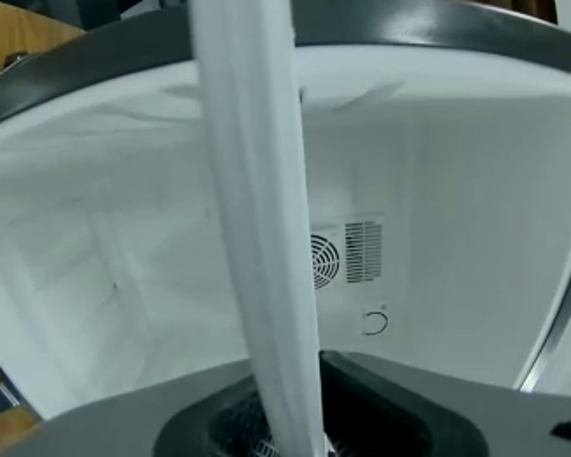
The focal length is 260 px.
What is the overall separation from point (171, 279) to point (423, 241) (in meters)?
0.329

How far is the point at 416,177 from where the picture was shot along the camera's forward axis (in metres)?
0.271

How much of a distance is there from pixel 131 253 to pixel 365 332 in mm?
344

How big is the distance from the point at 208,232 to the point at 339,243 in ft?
0.522

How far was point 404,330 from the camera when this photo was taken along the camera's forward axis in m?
0.346

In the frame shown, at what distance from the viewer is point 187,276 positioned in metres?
0.340

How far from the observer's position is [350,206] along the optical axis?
11.58 inches

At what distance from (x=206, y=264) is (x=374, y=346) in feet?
0.894

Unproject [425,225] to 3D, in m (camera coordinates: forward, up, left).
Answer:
(0.288, 0.003, -0.166)

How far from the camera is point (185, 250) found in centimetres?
32.6

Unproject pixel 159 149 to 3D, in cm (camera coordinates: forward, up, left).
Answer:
(26.6, 8.5, 13.5)

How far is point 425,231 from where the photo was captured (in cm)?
29.0

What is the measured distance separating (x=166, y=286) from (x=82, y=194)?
6.26 inches

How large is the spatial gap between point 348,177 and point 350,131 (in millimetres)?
49

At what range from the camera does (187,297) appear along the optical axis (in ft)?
1.156

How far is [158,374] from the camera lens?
14.26 inches

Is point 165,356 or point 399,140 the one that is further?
point 165,356

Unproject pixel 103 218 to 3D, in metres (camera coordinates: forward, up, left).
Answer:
(0.306, 0.012, 0.232)

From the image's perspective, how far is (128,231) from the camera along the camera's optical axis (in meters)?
0.318
